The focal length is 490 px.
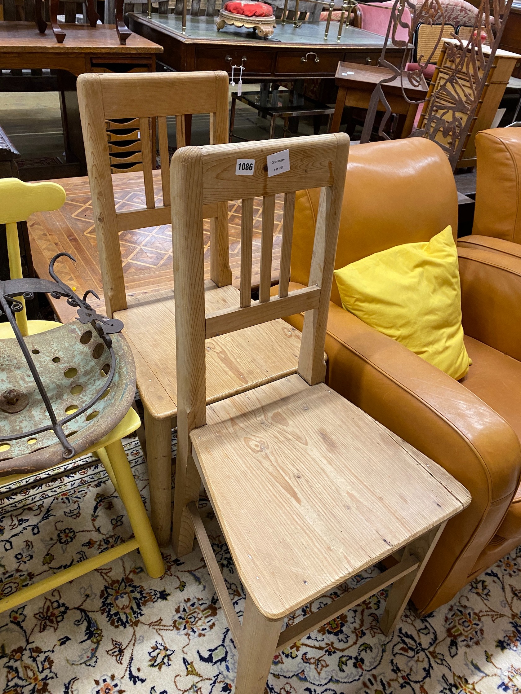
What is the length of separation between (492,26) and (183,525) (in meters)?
2.08

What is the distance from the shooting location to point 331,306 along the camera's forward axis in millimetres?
1325

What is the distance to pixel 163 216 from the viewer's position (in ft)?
4.03

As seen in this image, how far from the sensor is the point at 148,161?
1.17m

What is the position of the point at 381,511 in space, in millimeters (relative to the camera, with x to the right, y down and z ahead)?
(225, 305, 908)

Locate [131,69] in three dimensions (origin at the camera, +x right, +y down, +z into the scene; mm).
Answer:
(-706, -1522, 2680)

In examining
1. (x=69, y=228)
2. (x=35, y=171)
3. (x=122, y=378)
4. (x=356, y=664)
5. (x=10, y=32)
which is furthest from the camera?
(x=35, y=171)

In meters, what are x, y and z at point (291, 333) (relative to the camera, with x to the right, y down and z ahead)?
(0.08, -0.04, 1.31)

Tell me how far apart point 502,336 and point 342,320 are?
0.62m

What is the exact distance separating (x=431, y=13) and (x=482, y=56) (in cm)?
50

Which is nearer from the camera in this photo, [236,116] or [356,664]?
[356,664]

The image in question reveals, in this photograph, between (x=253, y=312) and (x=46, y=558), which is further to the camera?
(x=46, y=558)

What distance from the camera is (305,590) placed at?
0.78m

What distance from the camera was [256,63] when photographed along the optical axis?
3.09 m

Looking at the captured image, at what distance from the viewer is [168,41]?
302 centimetres

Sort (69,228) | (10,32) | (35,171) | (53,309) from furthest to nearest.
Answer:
(35,171)
(10,32)
(69,228)
(53,309)

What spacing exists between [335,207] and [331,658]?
41.9 inches

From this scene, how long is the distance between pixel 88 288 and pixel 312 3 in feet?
12.0

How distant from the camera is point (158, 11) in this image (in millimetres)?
3475

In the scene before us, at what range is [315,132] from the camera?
13.2ft

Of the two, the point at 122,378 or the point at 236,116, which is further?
the point at 236,116

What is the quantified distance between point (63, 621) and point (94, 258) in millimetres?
1084

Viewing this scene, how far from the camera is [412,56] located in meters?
3.88
